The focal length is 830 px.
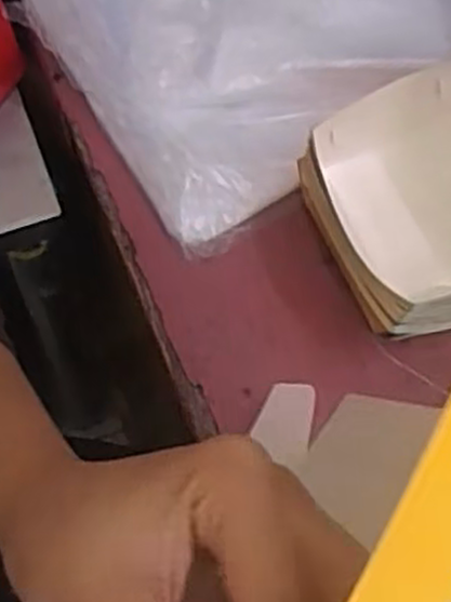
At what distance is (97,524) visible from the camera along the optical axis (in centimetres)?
21.0

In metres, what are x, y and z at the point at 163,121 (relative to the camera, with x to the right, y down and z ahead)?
(-0.040, -0.116, 0.526)

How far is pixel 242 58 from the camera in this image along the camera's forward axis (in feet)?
1.731

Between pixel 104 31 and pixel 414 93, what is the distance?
0.209 meters

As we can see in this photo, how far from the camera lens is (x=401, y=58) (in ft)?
1.693

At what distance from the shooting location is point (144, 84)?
52.3 centimetres

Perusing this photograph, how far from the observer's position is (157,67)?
1.707ft

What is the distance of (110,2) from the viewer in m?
0.555

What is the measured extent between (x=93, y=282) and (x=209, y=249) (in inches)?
11.61

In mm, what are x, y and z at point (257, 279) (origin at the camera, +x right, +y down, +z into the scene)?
(18, -14, 501)

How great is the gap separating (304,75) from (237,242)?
0.118 meters

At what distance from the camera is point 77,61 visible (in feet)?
1.695

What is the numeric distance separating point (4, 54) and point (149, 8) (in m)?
0.104

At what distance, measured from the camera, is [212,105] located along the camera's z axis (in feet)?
1.743

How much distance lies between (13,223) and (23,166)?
0.045 meters

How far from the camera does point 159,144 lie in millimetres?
500

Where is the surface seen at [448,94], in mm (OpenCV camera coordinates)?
(120, -113, 461)

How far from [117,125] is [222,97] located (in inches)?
2.76
